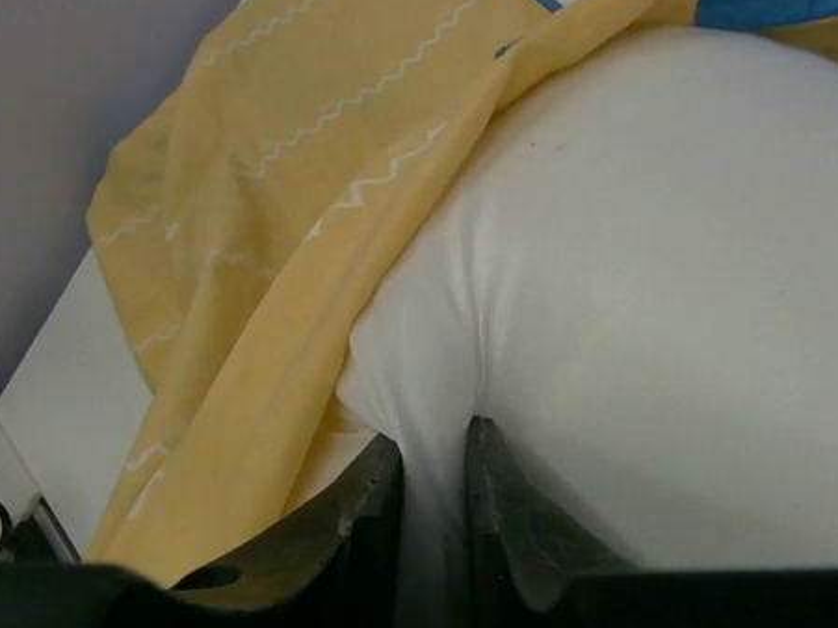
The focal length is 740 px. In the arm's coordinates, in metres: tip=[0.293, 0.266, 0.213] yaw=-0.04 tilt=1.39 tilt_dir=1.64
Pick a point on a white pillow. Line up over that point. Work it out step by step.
White pillow: pixel (742, 294)
Spot straight below the gripper: (440, 436)
Offset right in the picture ≈ 0.058 m
Offset up in the picture ≈ 0.033 m
Picture right, in the arm's axes = (cos(yaw), sin(yaw)) = (cos(-0.04), sin(-0.04)) = (0.999, -0.040)
Picture up, in the arm's axes = (-sin(yaw), cos(yaw)) = (0.040, 0.999)
Move = offset right · picture right + offset up · picture up = 0.058 · (0.999, -0.040) + 0.033 · (0.040, 0.999) = (0.059, 0.031) m
Target = tip + move = (0.293, 0.266) + (0.059, 0.031) = (0.352, 0.297) m
Distance to move = √(0.059² + 0.031²) = 0.067 m
Lined up to begin with (within 0.02 m)? 0.067 ≥ 0.02, so no
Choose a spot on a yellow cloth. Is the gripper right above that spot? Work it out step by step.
Yellow cloth: pixel (361, 52)
Spot straight below the gripper: (440, 436)
Offset right in the picture ≈ -0.157 m
Offset up in the picture ≈ 0.346 m
Picture right, in the arm's axes = (cos(yaw), sin(yaw)) = (cos(-0.04), sin(-0.04)) = (0.999, -0.040)
Picture up, in the arm's axes = (-sin(yaw), cos(yaw)) = (0.040, 0.999)
Move = offset right · picture right + offset up · picture up = -0.157 · (0.999, -0.040) + 0.346 · (0.040, 0.999) = (-0.143, 0.352) m
Target = tip + move = (0.293, 0.266) + (-0.143, 0.352) = (0.150, 0.618) m
Distance to move = √((-0.143)² + 0.352²) = 0.380 m
Lined up (within 0.02 m)? 0.380 ≥ 0.02, so no
